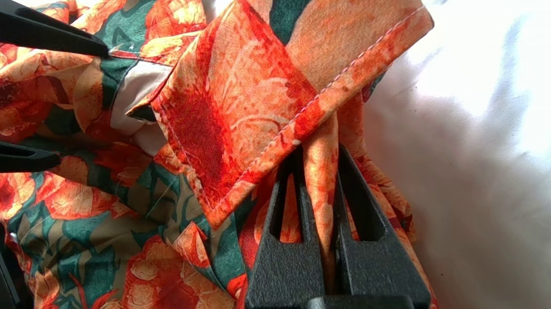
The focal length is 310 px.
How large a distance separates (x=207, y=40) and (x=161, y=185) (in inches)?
6.55

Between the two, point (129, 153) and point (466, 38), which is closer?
point (466, 38)

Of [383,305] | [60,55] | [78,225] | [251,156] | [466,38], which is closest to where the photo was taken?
[383,305]

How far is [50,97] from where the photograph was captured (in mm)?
229

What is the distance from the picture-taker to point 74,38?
0.222 m

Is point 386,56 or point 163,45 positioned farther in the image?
point 163,45

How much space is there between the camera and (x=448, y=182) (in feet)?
0.594

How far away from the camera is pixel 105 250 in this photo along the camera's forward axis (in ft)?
0.883

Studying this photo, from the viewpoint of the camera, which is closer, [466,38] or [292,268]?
[292,268]

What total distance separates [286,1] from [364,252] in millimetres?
67

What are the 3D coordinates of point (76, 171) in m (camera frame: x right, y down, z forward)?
(-0.153, 0.013, 0.248)

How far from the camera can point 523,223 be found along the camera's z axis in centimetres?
15.9

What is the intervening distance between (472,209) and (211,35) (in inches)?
6.51

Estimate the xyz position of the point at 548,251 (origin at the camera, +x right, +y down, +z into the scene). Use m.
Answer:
(0.139, 0.049, 0.152)

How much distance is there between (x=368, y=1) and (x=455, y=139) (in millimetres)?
140

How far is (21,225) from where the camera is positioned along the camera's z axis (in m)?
0.311

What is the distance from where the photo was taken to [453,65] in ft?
0.630

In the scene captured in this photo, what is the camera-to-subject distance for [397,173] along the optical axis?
0.643ft

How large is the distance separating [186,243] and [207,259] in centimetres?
2.1

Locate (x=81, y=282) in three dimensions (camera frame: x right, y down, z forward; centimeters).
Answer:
(-17.0, 11.2, 28.0)

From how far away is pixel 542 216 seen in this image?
0.155 m

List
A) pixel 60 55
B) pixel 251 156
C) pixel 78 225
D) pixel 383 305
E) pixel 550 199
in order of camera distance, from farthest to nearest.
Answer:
1. pixel 78 225
2. pixel 60 55
3. pixel 550 199
4. pixel 251 156
5. pixel 383 305
